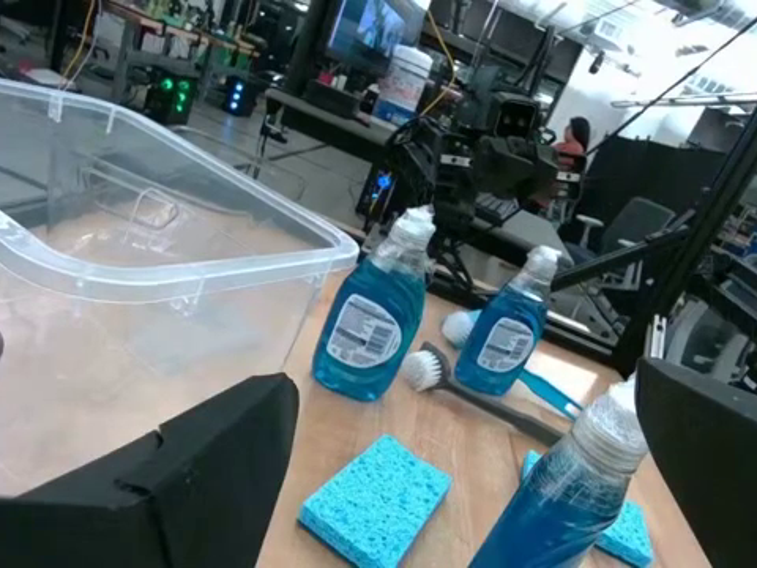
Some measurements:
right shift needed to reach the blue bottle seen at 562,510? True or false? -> true
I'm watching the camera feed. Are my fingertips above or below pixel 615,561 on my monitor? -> above
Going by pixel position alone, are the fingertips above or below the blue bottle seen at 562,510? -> above
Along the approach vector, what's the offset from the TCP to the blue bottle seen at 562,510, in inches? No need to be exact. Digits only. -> 3
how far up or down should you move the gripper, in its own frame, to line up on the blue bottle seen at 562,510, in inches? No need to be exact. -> down: 4
